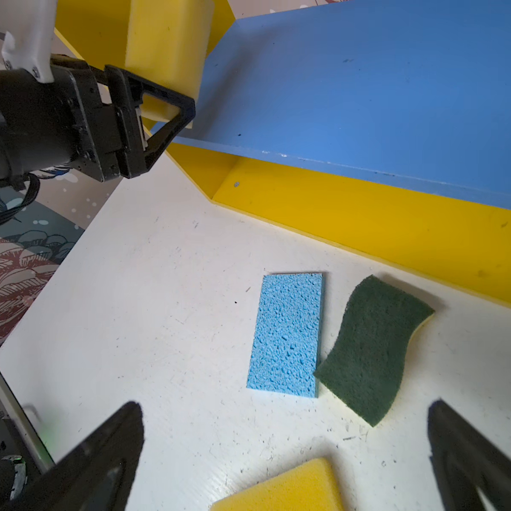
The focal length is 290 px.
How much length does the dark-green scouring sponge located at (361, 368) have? 0.109 meters
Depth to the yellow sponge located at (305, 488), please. 0.231 meters
